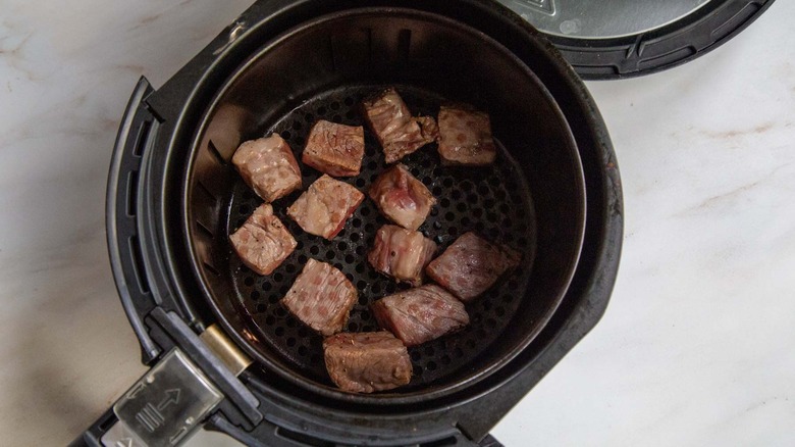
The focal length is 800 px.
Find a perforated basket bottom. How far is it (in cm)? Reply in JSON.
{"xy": [348, 251], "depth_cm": 45.5}
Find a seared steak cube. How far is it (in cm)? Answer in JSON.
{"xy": [420, 313], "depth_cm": 43.3}
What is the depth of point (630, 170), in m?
0.495
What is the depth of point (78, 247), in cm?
47.0
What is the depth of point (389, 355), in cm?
41.2
